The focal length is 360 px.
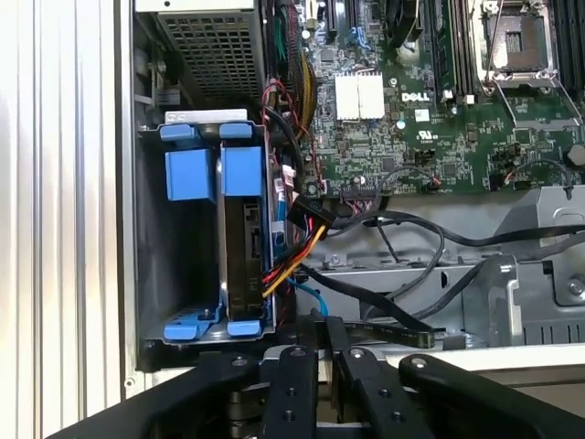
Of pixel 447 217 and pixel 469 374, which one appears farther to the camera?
pixel 447 217

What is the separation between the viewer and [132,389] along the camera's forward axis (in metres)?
0.173

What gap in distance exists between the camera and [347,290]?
0.228 meters

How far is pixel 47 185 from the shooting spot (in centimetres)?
34.6

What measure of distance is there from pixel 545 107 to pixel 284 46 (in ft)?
0.837

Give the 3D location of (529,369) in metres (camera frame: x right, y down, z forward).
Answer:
(0.119, 0.073, 0.181)

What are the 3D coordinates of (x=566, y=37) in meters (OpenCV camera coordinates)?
(0.263, -0.179, 0.345)

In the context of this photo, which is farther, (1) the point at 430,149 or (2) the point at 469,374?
(1) the point at 430,149

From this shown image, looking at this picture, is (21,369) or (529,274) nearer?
(529,274)

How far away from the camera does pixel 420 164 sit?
0.336 m

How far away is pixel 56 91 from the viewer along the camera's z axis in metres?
0.350

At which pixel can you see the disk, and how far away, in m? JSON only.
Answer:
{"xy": [244, 248], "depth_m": 0.195}

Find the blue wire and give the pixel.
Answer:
(322, 303)

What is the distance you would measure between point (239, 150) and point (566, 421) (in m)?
0.167

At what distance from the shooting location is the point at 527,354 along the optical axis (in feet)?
0.591

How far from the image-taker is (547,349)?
0.180 meters

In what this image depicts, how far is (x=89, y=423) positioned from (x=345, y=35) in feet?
1.167

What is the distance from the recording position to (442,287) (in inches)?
9.79

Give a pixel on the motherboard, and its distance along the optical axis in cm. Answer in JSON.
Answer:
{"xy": [439, 110], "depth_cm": 33.9}

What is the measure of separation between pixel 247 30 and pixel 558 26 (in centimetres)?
32.6
